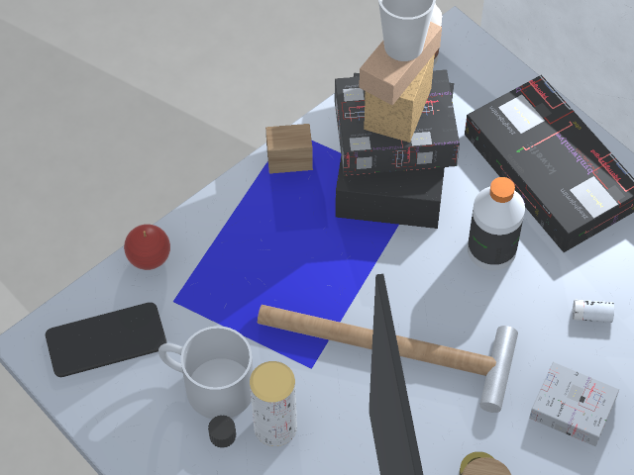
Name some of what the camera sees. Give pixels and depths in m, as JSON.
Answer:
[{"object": "phone", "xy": [105, 339], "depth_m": 1.989}, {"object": "battery", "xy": [593, 311], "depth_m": 1.988}]

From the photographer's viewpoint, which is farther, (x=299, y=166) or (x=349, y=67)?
(x=349, y=67)

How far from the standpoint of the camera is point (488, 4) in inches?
92.86

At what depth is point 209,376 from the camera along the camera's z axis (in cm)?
196.5

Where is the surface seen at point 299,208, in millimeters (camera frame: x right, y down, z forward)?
(-23, -39, 2099)

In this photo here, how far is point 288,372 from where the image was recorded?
1.823 metres

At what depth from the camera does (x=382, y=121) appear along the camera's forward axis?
6.521ft

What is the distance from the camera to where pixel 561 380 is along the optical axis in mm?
1931

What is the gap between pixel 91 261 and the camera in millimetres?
3008

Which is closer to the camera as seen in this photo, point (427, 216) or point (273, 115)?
point (427, 216)

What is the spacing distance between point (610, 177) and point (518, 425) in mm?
365

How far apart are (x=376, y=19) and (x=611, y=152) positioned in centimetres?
125.2

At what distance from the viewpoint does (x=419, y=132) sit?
79.35 inches

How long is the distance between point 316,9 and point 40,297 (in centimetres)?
87.4

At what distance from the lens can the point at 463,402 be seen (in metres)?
1.949

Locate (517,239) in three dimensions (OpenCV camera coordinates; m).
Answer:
(0.258, 0.003, 2.010)

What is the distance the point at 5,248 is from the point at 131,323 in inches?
42.91
